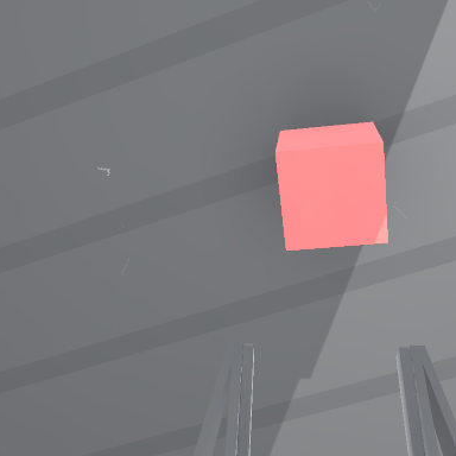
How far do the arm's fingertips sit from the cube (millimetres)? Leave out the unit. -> 101
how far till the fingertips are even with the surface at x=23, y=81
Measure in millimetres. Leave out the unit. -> 144
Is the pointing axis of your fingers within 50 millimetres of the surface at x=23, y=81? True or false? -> False.
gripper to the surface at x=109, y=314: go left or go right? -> left
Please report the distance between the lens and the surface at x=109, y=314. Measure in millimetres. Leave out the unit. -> 283
